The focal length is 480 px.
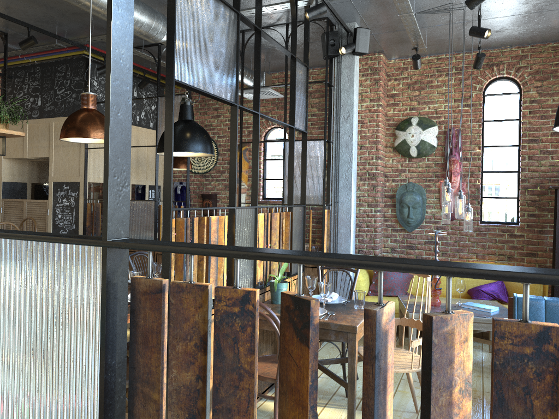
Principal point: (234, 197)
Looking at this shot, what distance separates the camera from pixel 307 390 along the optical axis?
22.9 inches

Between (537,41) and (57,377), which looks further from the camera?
(537,41)

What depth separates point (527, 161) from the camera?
5.58 m

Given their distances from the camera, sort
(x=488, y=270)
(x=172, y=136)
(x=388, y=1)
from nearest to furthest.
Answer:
(x=488, y=270)
(x=172, y=136)
(x=388, y=1)

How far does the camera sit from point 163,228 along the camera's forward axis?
2.47 metres

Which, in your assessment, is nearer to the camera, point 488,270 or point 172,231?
point 488,270

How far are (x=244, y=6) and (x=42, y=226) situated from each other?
162 inches

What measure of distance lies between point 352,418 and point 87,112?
2.55 metres

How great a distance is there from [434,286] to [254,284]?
6.70 feet

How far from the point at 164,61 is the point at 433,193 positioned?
3.79m

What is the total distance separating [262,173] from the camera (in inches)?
283

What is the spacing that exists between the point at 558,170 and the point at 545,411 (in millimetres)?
6003

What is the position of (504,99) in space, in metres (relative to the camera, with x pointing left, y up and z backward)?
(-3.26, 1.18, -5.80)

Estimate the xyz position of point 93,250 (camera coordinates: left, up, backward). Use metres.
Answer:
(0.22, -0.08, -0.75)

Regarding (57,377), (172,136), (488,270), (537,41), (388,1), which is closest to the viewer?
(488,270)

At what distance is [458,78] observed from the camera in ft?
19.4

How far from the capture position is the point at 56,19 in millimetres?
5061

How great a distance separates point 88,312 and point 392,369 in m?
0.45

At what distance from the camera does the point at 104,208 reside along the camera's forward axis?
721 mm

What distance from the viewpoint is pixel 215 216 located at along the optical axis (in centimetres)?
290

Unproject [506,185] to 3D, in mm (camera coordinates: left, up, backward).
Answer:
(-3274, 143, -5781)

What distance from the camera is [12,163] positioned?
7.22 m
